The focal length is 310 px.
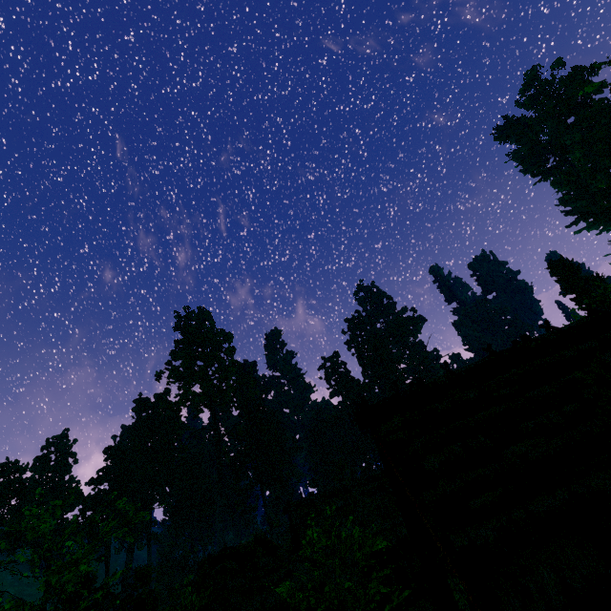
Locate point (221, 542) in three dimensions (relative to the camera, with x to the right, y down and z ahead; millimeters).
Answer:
(-12946, 36765, 47344)

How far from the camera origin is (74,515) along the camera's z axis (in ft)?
78.0

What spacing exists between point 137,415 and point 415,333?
215 feet

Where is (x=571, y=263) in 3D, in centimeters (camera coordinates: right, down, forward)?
(3443, -538, 3956)

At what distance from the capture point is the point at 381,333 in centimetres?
7812

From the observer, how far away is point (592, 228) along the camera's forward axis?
62969 mm

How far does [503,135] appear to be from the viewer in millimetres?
79688

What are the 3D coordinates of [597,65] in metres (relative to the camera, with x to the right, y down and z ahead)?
(12.88, -10.60, 13.49)

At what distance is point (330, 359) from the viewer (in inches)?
2906

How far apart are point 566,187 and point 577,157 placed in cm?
1232

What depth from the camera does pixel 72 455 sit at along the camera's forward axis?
55.0m

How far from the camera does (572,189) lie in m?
66.1

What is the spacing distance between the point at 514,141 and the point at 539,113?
34.7 feet

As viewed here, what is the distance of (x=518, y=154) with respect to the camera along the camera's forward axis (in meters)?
74.9

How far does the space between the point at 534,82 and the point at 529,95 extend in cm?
240

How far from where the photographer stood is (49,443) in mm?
54344
